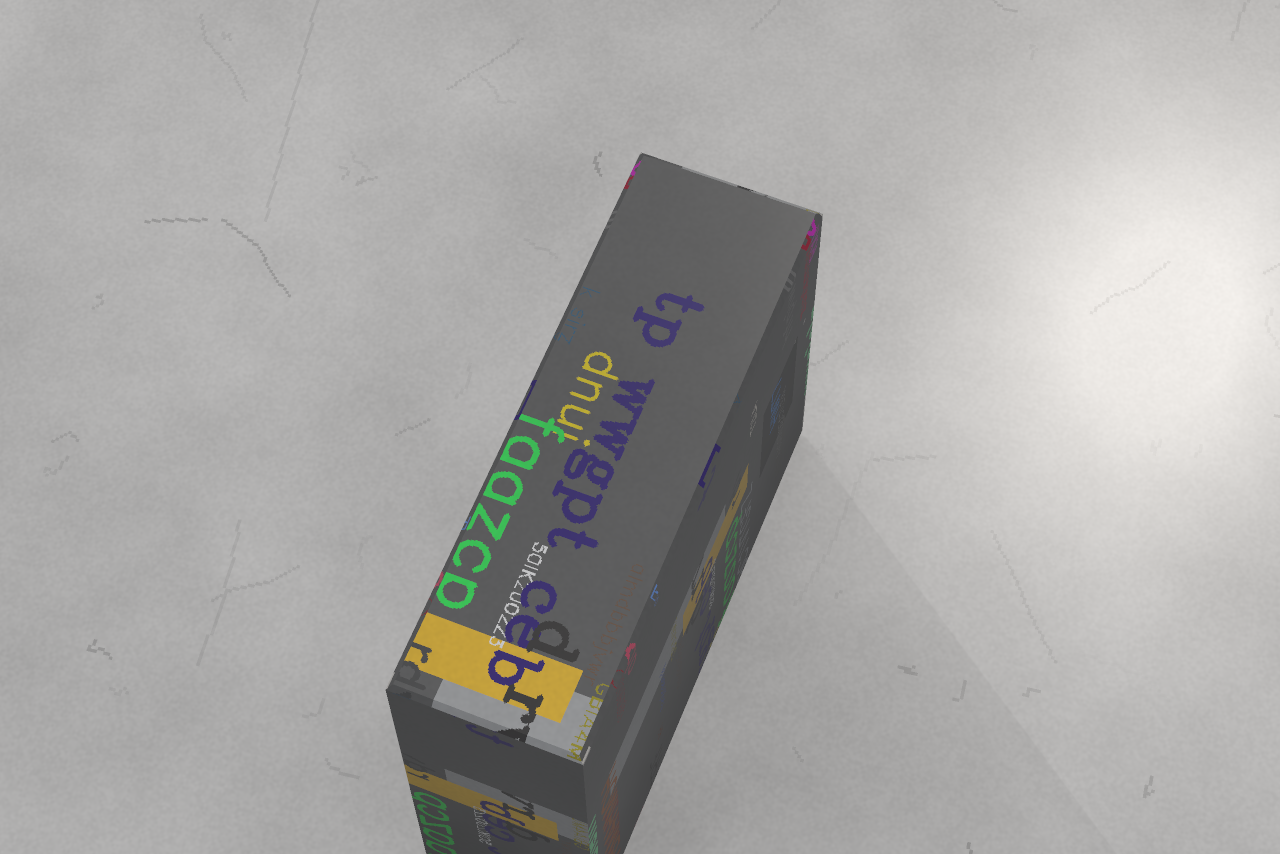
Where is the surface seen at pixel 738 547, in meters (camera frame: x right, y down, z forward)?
(0.015, 0.018, 0.427)

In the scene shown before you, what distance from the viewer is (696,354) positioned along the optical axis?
0.382m

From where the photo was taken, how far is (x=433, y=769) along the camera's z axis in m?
0.383

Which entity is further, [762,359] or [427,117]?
[427,117]

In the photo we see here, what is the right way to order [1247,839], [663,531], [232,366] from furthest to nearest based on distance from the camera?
[232,366], [1247,839], [663,531]

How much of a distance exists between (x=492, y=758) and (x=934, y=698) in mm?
92

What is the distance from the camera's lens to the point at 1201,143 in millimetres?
478

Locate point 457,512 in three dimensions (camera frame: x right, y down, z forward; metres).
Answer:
(-0.029, 0.014, 0.448)

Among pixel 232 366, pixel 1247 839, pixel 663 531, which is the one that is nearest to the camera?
pixel 663 531

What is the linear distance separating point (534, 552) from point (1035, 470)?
11.3 cm

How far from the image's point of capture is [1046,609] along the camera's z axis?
439mm

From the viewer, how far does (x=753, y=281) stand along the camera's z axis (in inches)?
15.23

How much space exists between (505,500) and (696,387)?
0.101 ft

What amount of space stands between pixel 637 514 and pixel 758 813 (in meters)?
0.074

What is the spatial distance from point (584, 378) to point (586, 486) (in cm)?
1.6

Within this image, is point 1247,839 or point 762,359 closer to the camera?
point 762,359

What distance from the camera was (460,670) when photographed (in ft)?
1.184

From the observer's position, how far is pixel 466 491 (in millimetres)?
449

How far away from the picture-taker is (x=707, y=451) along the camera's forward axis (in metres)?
0.375

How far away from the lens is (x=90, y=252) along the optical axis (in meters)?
0.470

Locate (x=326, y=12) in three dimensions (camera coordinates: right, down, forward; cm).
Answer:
(-5.5, -7.3, 49.2)

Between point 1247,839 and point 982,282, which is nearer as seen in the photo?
point 1247,839

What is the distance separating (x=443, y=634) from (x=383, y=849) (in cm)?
7.1
